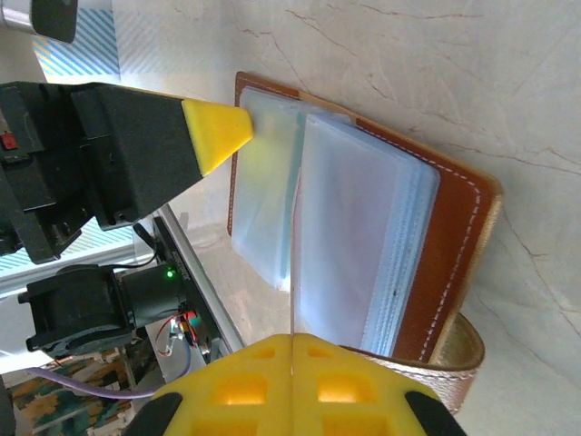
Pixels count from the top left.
Question: Is point x=338, y=99 nearer the camera than the card holder at pixel x=454, y=238, or is it the reverse?
A. point x=338, y=99
B. the card holder at pixel x=454, y=238
Answer: B. the card holder at pixel x=454, y=238

Question: Which sits closer to the camera, point x=367, y=334 or point x=123, y=210, in this frame?
A. point x=123, y=210
B. point x=367, y=334
Answer: B. point x=367, y=334

Question: What's the distance from my viewpoint to point x=44, y=35?
A. 6.0 inches
B. 8.9 inches
Answer: A. 6.0 inches

Question: camera to point x=346, y=235 distance pls
A. 9.5 inches
B. 18.3 inches
C. 5.0 inches
D. 2.6 inches
Answer: C. 5.0 inches

Question: How far away does point x=353, y=158 sit from the point where this was shot?
A. 7.7 inches
B. 4.6 inches
Answer: B. 4.6 inches

Question: From this vantage point, how far off is point x=368, y=324?
A. 2.4 inches
B. 1.2 inches
C. 4.8 inches
D. 0.6 inches
Answer: C. 4.8 inches

